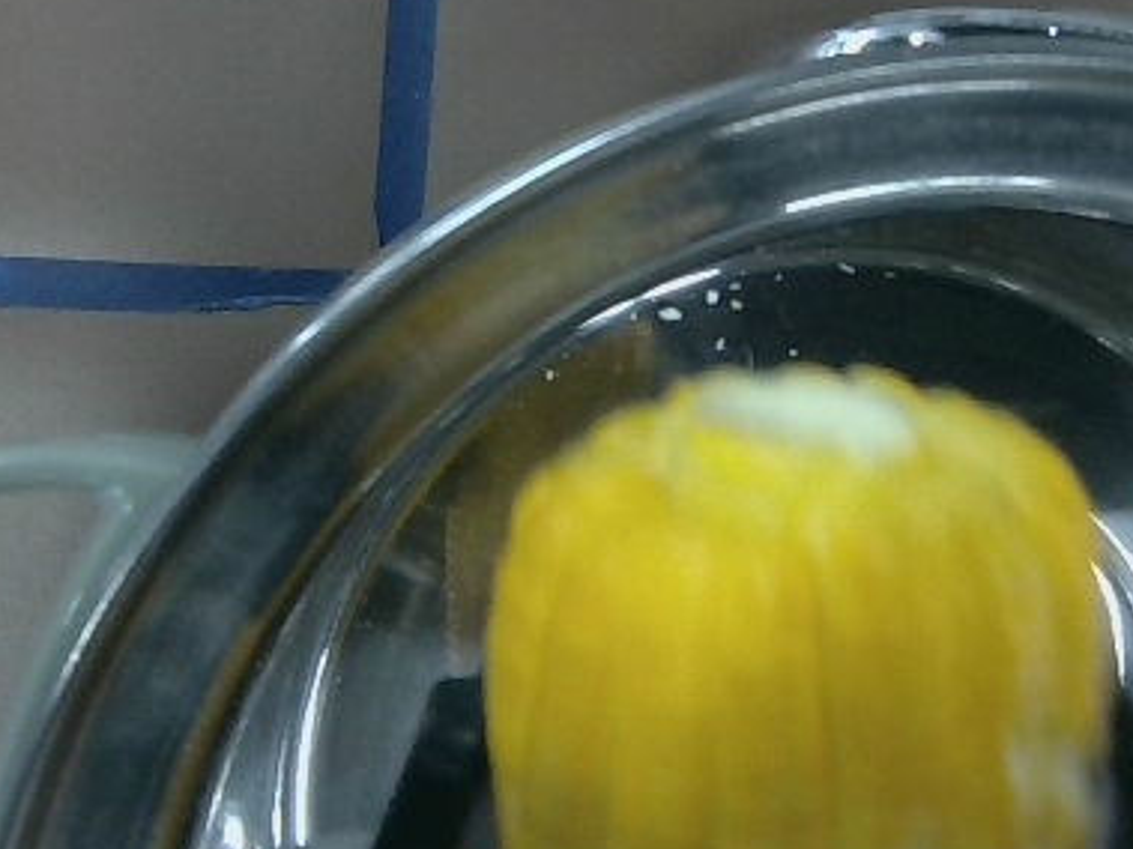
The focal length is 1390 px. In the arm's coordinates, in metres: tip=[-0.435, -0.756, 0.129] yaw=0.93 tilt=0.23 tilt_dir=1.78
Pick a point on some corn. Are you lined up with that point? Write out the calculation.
Corn: at (796, 644)
Spot straight below the gripper: (770, 744)
Error right in the image: about -0.002 m
Error up in the image: about 0.017 m
Image right, in the arm's axes = (cos(yaw), sin(yaw)) = (cos(0.93), sin(0.93)) = (0.598, 0.802)
Image up, in the arm's axes = (-sin(yaw), cos(yaw)) = (-0.802, 0.598)
Move = error right * image right + error up * image up = -0.002 * (0.598, 0.802) + 0.017 * (-0.802, 0.598) = (-0.015, 0.009) m
Target = tip + move = (-0.435, -0.756) + (-0.015, 0.009) = (-0.450, -0.747) m
Distance to move = sqrt((-0.015)^2 + 0.009^2) = 0.017 m
Lined up (within 0.02 m)? 0.017 < 0.02, so yes
